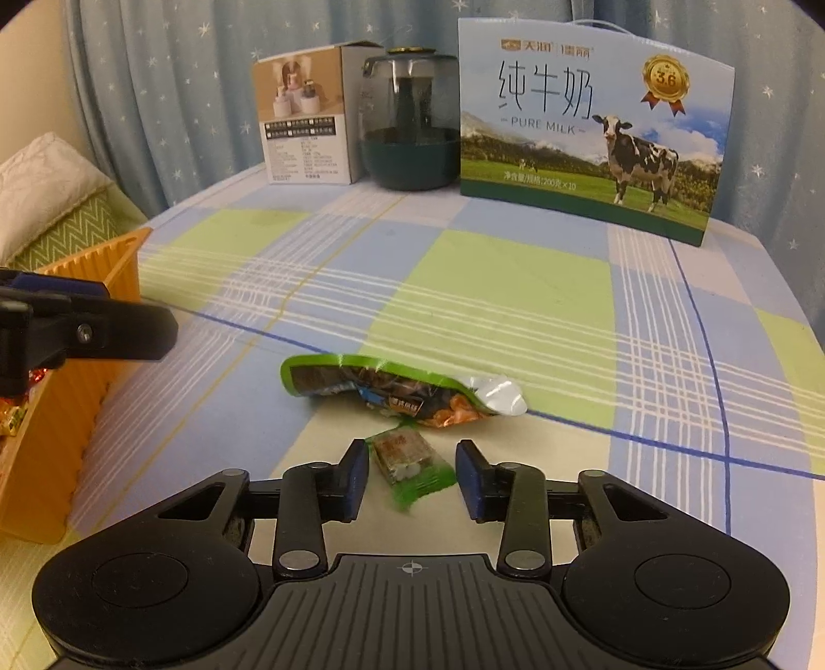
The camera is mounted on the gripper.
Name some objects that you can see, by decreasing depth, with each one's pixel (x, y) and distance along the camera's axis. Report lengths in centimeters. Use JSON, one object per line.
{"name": "brown and white box", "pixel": [307, 101], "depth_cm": 38.0}
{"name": "dark green blender jar", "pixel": [409, 110], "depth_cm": 34.9}
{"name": "green snack wrapper", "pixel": [430, 399], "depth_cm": 17.3}
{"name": "green snack wrapper", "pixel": [413, 470], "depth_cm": 15.1}

